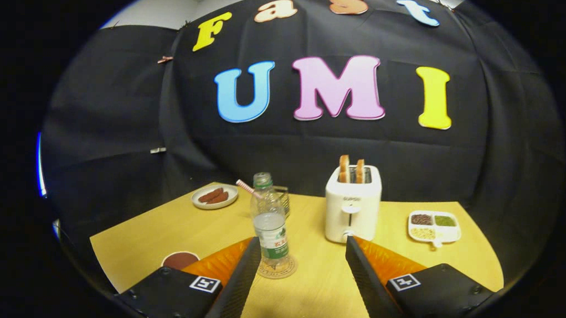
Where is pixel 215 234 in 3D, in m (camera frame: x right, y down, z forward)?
(-0.207, 0.250, 0.466)

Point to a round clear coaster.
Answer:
(278,270)

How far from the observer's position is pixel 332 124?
25.24 inches

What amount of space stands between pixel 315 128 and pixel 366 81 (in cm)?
28.5

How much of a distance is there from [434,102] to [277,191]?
679 mm

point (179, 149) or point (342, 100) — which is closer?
point (342, 100)

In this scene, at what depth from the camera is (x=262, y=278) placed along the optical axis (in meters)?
0.279

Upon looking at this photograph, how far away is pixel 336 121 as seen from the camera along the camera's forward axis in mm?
633

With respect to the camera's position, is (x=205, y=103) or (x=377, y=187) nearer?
(x=377, y=187)

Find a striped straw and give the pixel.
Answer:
(244, 186)

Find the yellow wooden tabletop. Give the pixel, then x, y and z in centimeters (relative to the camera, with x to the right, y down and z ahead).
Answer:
(310, 296), at (3.6, 25.9, 21.2)

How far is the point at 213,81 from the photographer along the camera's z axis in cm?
83.7

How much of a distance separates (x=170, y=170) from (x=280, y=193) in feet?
2.966

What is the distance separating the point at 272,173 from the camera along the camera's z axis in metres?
0.806

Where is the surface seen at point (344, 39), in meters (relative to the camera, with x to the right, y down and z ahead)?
(0.220, -0.551, 0.539)

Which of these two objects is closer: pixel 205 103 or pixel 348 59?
pixel 348 59

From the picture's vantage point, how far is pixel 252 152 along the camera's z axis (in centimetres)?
82.3

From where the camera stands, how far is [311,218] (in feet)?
1.586

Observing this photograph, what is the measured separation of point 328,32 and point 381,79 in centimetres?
32.3

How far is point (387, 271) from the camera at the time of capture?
73mm
